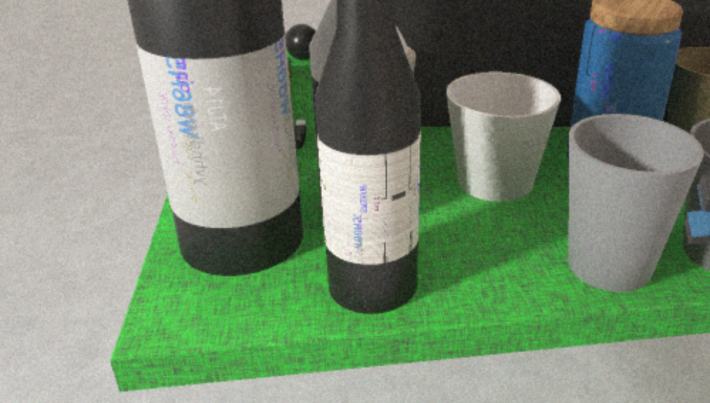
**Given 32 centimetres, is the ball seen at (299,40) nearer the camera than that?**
no

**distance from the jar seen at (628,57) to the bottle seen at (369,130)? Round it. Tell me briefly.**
Close to 25 centimetres.

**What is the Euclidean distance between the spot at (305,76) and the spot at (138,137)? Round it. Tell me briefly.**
Around 151 centimetres, point to point.

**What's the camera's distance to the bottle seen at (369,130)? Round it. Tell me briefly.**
36 centimetres.

